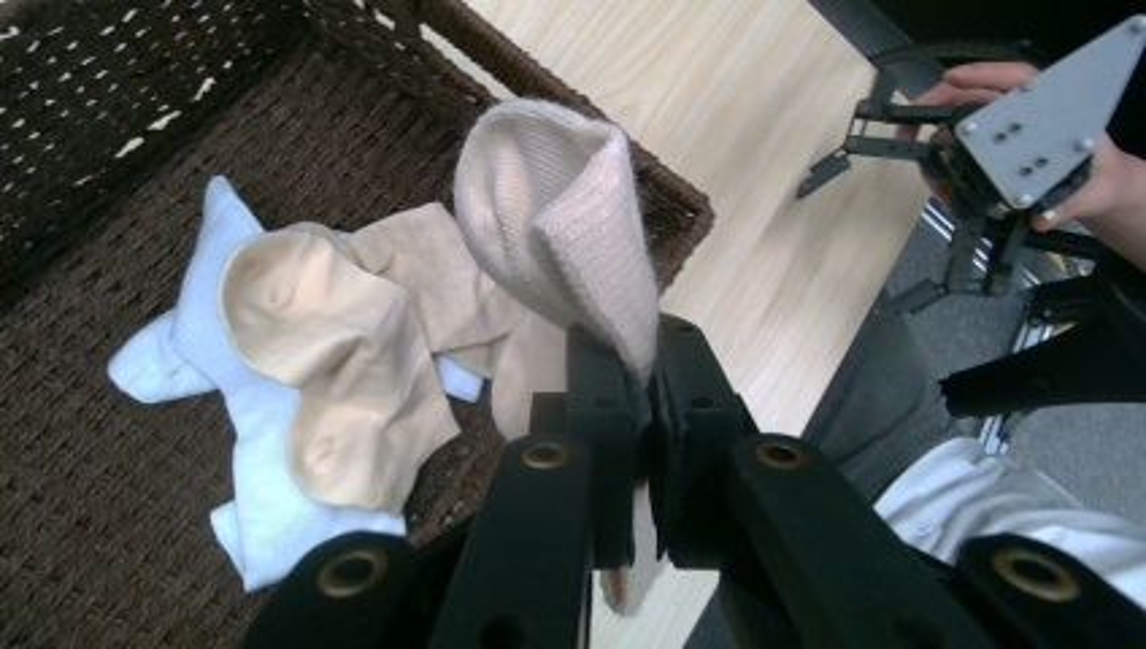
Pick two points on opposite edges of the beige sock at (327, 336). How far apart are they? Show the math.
Physical span ≈ 15.0 cm
Edge pixels: (280, 233), (404, 503)
Span in the image = √((404 - 280)² + (503 - 233)²) = 297 px
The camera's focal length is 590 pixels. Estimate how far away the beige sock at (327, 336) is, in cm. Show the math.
Depth = focal length × physical span / span in the image = 590 × 15.0 / 297 = 29.8 cm
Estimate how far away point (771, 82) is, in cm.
45.7
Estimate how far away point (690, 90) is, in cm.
43.4
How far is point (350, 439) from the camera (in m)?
0.306
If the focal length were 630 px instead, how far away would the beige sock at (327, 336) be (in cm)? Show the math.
Depth = focal length × physical span / span in the image = 630 × 15.0 / 297 = 31.8 cm
